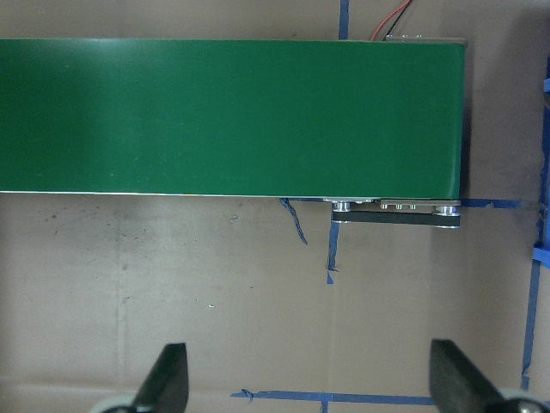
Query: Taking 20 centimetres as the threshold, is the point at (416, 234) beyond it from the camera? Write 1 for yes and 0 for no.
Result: 1
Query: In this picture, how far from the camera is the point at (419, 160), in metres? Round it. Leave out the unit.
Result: 0.39
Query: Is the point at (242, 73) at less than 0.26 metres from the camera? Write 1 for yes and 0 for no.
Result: 0
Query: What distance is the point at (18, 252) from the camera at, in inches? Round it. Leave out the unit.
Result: 19
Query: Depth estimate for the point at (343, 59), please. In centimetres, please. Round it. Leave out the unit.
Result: 38
